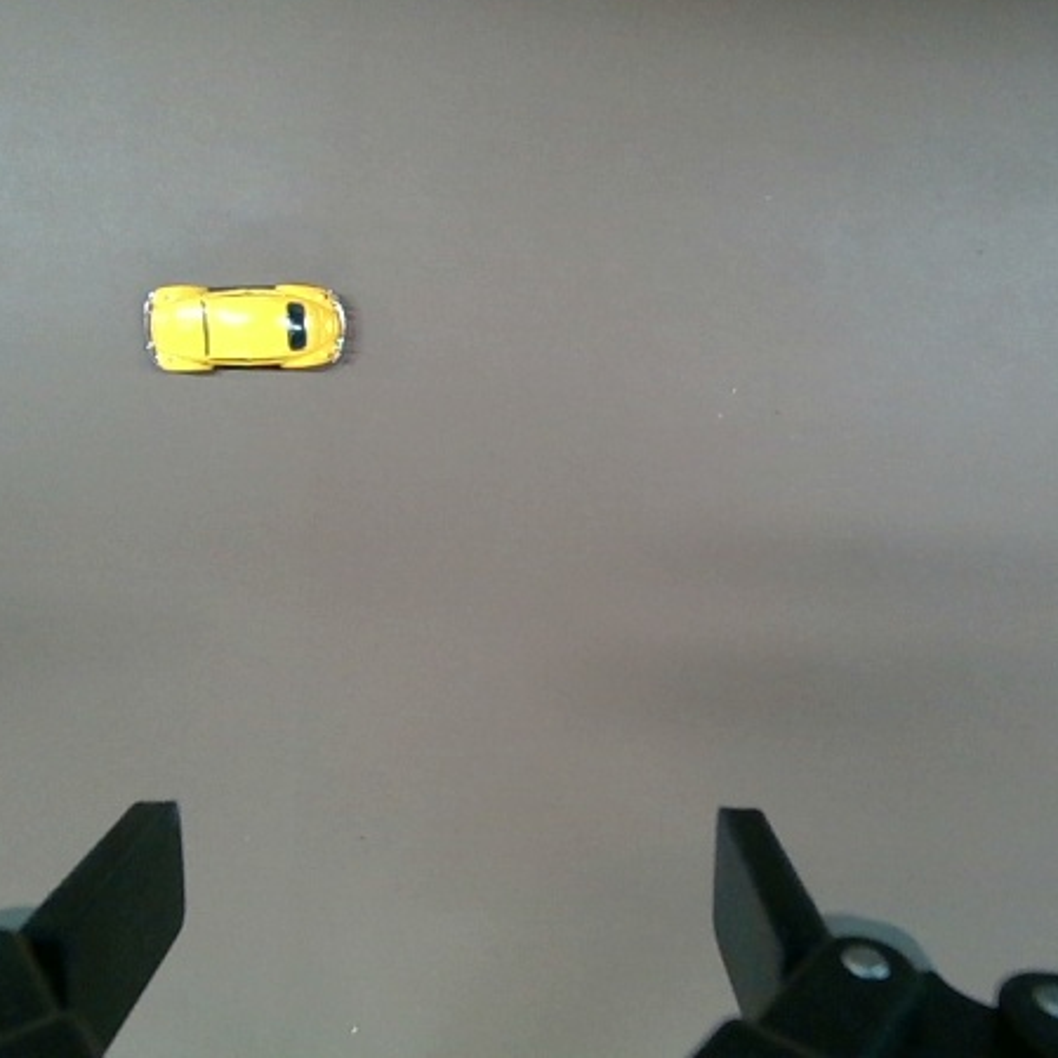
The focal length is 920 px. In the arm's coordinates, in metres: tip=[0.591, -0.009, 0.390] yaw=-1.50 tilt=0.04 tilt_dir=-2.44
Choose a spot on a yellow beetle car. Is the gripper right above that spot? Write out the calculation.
Yellow beetle car: pixel (262, 326)
Where the gripper would land: (477, 501)
Offset right in the image: about -0.113 m
Offset up in the image: about 0.102 m
Image right, in the arm's axes = (cos(yaw), sin(yaw)) = (cos(-1.50), sin(-1.50)) = (0.071, -0.997)
Image up, in the arm's axes = (-sin(yaw), cos(yaw)) = (0.997, 0.071)
Move = offset right * image right + offset up * image up = -0.113 * (0.071, -0.997) + 0.102 * (0.997, 0.071) = (0.094, 0.120) m
Goal = tip + move = (0.591, -0.009) + (0.094, 0.120) = (0.685, 0.111) m
Length of the move = sqrt(0.094^2 + 0.120^2) = 0.152 m
Lined up (within 0.02 m)? 0.152 >= 0.02, so no
